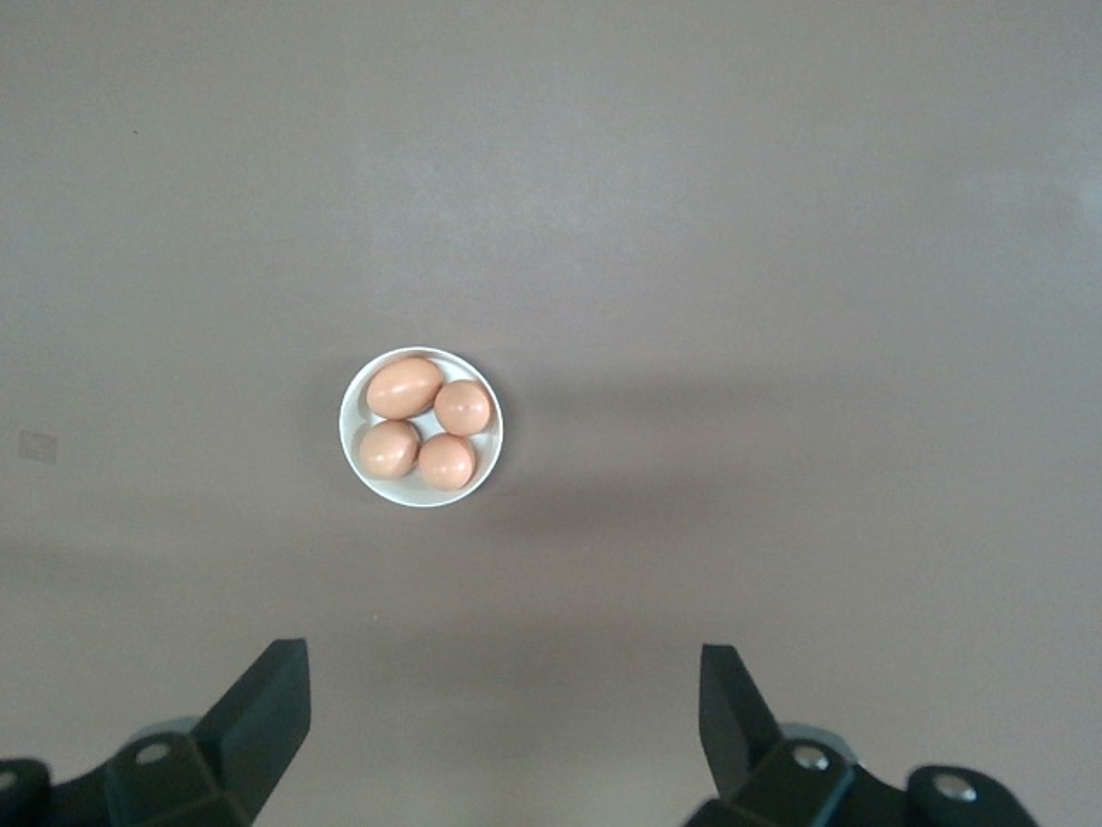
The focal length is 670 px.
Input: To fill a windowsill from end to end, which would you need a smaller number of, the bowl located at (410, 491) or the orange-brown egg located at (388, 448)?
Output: The bowl.
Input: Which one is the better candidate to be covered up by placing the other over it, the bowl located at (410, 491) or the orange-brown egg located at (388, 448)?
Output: The orange-brown egg.
